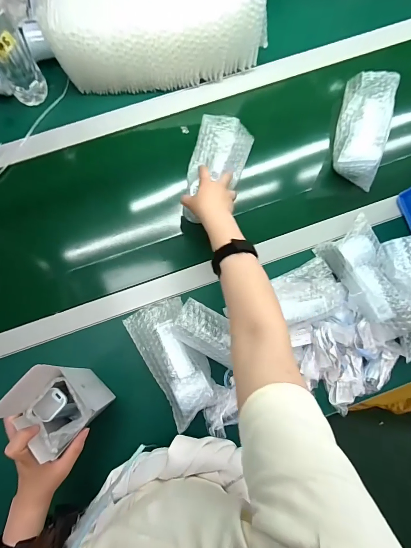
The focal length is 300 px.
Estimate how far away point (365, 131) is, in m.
0.540
